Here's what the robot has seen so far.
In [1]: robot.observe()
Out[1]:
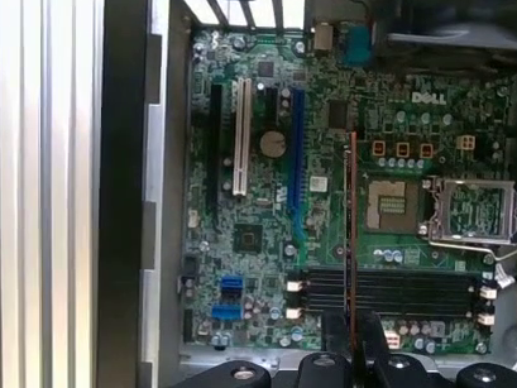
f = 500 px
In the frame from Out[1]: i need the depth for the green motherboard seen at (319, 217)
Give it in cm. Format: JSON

{"result_cm": 38.4}

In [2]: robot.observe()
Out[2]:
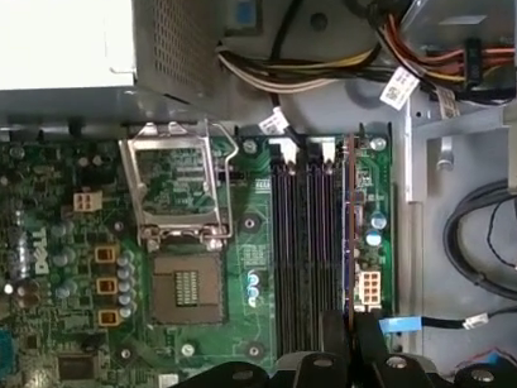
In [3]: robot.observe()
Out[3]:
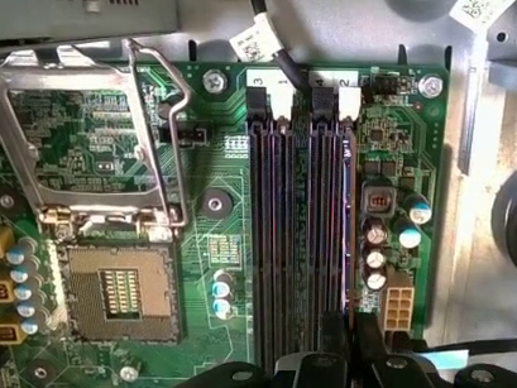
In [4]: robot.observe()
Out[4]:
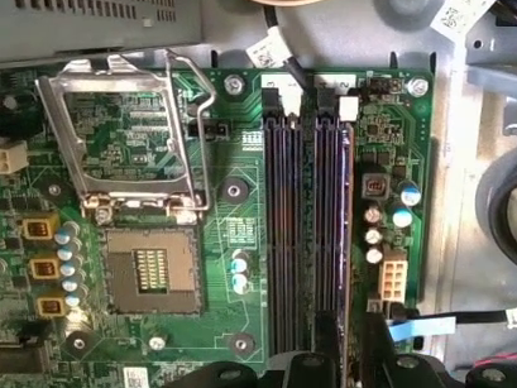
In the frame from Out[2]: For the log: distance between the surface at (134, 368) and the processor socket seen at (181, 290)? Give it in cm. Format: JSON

{"result_cm": 5.5}

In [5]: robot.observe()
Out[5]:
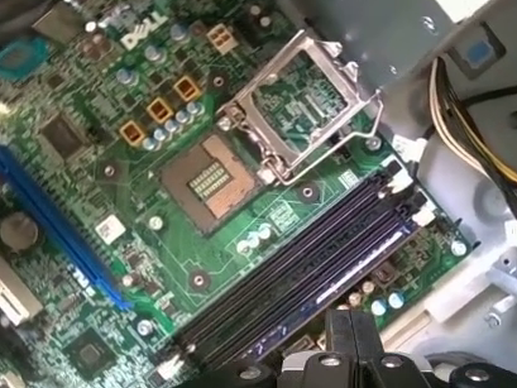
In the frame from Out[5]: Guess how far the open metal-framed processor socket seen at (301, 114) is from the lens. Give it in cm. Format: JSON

{"result_cm": 26.2}

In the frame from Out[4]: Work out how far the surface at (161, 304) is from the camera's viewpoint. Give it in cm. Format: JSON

{"result_cm": 22.8}

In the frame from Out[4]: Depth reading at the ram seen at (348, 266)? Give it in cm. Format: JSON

{"result_cm": 18.8}

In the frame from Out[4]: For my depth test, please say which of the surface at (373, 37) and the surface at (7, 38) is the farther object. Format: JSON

{"result": "surface at (373, 37)"}

